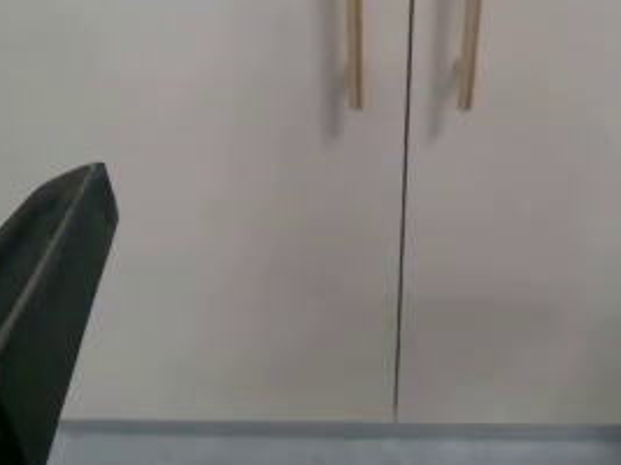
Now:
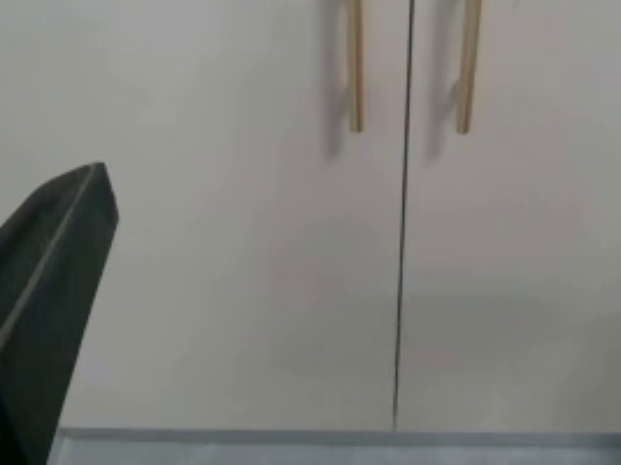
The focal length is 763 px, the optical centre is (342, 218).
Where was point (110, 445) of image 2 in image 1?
[107, 439]
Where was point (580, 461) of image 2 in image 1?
[583, 454]
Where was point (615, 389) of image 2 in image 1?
[619, 379]
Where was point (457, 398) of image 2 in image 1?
[459, 389]
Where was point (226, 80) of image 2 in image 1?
[224, 58]
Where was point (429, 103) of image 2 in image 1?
[430, 82]
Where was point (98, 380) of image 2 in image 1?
[95, 370]
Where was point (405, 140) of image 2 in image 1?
[406, 121]
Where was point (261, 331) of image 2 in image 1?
[260, 319]
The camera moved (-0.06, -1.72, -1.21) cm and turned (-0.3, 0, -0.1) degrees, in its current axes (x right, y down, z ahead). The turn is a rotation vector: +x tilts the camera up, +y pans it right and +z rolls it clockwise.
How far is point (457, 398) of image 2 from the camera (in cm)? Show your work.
Same point in image 1: (459, 389)
Lens distortion: small
Without the rotation = (459, 389) rotated by (0.3, 0, 0.1) degrees = (459, 385)
Parallax in y = 385 - 398 = -13 px
Pixels from centre = 385 - 218 = 167 px
Depth = (focal length · move down - pixels from centre · move ahead) / parallax = (763 · (-1.72) - 167 · (-1.21)) / (-13) = (-1312.36 - (-202.07)) / (-13) = -1110.29 / (-13) = 85.4 cm
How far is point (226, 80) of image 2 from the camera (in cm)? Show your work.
Same point in image 1: (224, 58)
Lens distortion: small
Without the rotation = (224, 58) rotated by (0.3, 0, 0.1) degrees = (224, 54)
Parallax in y = 54 - 80 = -26 px
Pixels from centre = 54 - 218 = -164 px
Depth = (focal length · move down - pixels from centre · move ahead) / parallax = (763 · (-1.72) - (-164) · (-1.21)) / (-26) = (-1312.36 - 198.44) / (-26) = -1510.8 / (-26) = 58.1 cm
